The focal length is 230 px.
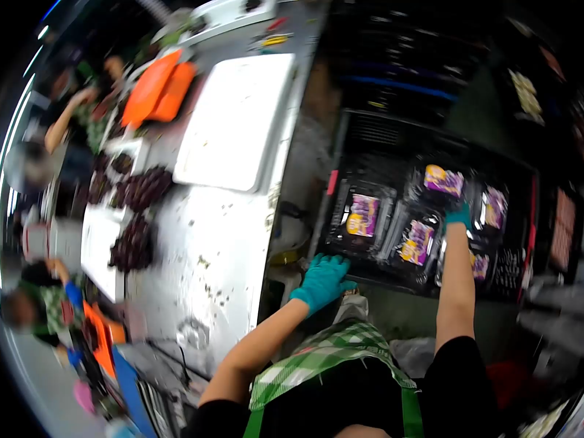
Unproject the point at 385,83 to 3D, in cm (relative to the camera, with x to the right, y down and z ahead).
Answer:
(62.2, -97.2, 127.0)

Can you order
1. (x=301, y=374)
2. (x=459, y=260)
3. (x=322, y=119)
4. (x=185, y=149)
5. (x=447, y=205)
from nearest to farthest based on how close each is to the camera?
(x=301, y=374) → (x=459, y=260) → (x=447, y=205) → (x=185, y=149) → (x=322, y=119)

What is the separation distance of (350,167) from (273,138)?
27.0 centimetres

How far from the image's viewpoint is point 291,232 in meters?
0.991

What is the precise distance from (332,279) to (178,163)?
0.546 m

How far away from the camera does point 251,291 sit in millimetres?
517

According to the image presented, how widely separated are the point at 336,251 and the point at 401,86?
1.316m

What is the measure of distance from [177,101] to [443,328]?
0.990 m

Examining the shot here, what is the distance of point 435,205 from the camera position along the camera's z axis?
0.540 meters

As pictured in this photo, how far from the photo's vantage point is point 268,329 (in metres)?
0.340

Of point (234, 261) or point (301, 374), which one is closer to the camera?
point (301, 374)

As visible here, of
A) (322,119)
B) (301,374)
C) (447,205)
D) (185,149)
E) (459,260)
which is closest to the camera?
(301,374)

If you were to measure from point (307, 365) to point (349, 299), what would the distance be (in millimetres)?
1022

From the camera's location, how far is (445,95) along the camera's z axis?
3.453ft

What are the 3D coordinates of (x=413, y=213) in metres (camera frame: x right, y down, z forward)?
(0.374, -0.020, 0.624)

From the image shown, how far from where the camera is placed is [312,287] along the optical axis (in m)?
0.408

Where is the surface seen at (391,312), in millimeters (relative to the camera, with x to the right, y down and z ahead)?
(576, 559, 1150)

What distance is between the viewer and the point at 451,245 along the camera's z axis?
367 mm

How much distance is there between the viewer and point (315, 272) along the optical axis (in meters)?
0.444

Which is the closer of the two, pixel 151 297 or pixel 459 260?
pixel 459 260

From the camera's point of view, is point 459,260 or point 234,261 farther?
point 234,261

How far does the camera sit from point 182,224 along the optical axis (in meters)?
0.628

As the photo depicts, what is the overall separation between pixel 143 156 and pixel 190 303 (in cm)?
60.1
